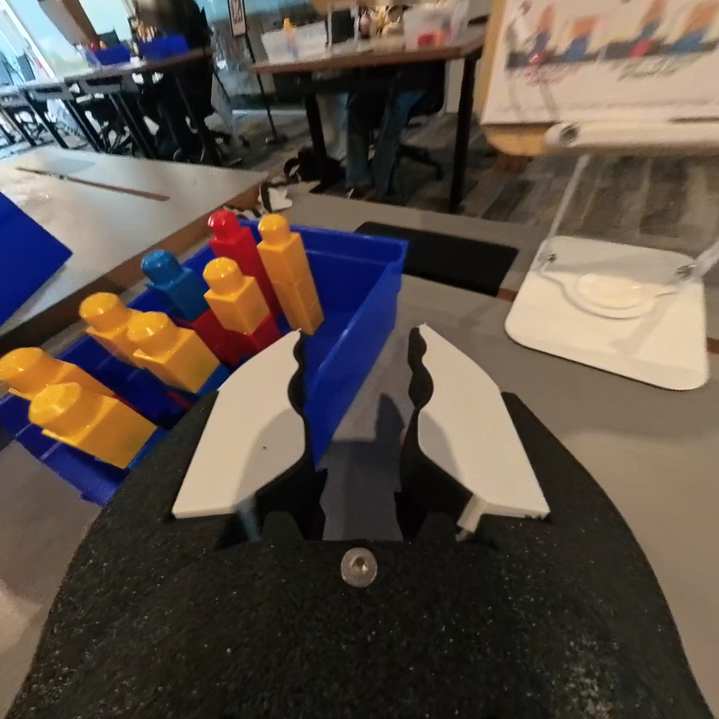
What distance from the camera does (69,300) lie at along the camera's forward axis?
1.451 ft

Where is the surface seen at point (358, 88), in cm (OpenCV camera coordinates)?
(-0.7, -134.3, 149.8)

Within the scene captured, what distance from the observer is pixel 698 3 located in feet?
0.615

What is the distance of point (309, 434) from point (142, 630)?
1.69 inches

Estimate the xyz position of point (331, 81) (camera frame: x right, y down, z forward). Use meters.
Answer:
(-0.141, -1.427, 1.551)

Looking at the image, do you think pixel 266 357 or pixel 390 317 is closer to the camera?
pixel 266 357

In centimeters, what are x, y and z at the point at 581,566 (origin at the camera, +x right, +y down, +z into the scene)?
(3.8, 3.5, 5.2)

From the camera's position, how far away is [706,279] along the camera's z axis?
1.120ft

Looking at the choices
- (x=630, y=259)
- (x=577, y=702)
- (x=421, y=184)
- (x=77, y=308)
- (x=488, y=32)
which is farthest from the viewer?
(x=421, y=184)

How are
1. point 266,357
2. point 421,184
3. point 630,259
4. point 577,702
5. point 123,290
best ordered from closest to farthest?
point 577,702
point 266,357
point 630,259
point 123,290
point 421,184

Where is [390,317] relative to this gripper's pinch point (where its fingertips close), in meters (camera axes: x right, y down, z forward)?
(0.032, -0.033, 0.176)

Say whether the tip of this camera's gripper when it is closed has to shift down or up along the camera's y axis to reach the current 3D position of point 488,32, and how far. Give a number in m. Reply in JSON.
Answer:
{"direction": "up", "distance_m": 0.242}

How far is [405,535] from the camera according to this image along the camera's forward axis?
222mm

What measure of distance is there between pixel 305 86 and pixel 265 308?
6.602 ft

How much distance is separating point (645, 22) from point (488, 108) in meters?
0.098

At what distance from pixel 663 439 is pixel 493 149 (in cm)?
288.0

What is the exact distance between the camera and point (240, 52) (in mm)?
4091

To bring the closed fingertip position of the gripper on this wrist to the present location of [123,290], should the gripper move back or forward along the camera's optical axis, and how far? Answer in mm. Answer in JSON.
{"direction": "forward", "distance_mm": 349}

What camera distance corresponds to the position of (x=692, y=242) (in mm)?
1400

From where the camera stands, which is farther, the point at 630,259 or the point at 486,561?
the point at 630,259

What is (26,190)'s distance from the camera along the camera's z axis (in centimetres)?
82.4

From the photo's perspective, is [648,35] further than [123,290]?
No

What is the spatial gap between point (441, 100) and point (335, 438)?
7.869 feet

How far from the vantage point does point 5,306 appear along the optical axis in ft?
0.868

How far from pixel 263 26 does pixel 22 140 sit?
3.991 meters

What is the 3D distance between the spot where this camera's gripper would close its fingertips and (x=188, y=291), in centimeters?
20.4

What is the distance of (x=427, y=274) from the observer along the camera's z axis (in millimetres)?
418
